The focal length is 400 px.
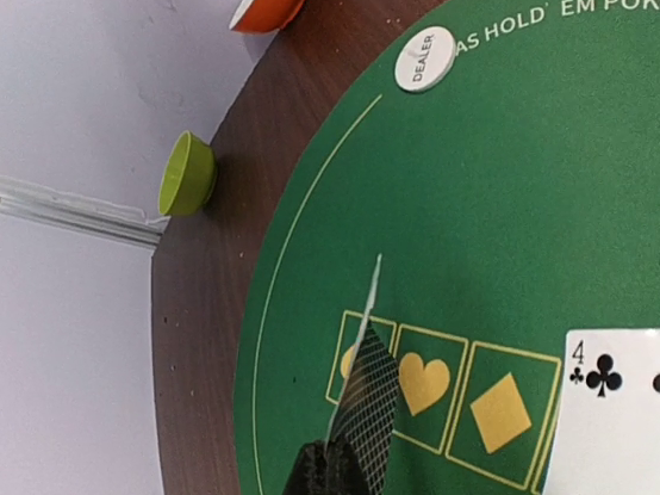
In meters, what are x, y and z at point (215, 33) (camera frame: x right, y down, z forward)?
(-0.156, -0.293, 0.482)

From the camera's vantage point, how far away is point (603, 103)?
5.35 inches

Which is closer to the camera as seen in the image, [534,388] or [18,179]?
[534,388]

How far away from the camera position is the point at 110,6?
0.408 m

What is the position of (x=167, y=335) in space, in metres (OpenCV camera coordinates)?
(-0.227, 0.123, 0.519)

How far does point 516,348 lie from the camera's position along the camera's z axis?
150mm

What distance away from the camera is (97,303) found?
576mm

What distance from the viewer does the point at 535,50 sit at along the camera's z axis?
0.547ft

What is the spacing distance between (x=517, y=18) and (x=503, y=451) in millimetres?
213

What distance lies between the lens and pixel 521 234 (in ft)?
0.522

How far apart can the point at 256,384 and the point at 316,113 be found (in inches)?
8.93

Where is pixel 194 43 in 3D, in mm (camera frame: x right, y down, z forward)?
(-185, -282, 484)

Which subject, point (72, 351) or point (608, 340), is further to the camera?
point (72, 351)

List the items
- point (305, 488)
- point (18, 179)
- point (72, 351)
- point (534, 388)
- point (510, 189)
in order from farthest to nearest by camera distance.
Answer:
1. point (18, 179)
2. point (72, 351)
3. point (510, 189)
4. point (534, 388)
5. point (305, 488)

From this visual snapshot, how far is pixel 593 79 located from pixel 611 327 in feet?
0.346

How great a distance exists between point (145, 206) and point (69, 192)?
0.147 meters

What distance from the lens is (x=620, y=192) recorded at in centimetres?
12.6

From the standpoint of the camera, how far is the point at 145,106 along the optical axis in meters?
0.535

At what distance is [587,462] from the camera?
0.362 ft

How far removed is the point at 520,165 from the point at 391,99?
4.36 inches

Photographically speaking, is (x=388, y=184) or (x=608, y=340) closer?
(x=608, y=340)

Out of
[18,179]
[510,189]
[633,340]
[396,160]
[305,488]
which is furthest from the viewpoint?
[18,179]

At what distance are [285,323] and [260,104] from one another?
26.7 centimetres
